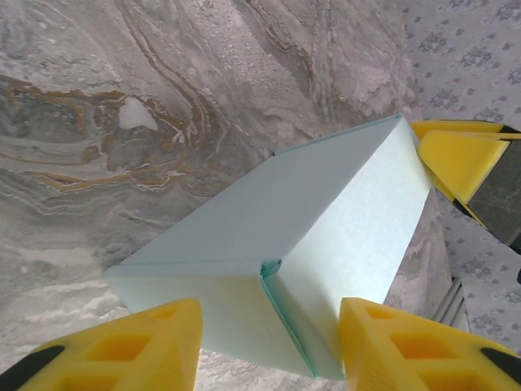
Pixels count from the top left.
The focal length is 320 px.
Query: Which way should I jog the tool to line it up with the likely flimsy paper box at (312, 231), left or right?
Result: That's right.
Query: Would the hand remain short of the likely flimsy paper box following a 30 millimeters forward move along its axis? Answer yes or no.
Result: no
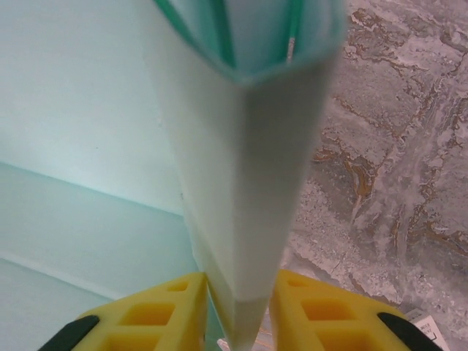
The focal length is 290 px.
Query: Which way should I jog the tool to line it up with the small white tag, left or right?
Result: That's right.
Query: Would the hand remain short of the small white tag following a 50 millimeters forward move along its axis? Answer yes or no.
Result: yes
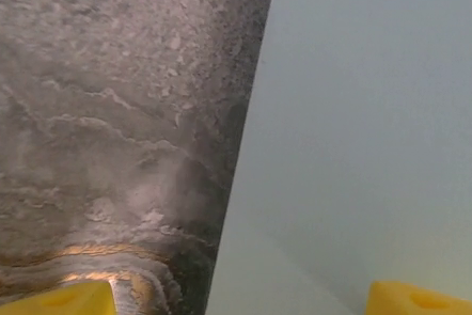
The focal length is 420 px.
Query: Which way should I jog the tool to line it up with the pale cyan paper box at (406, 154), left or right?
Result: That's right.
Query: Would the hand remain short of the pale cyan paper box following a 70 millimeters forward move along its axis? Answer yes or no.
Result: no
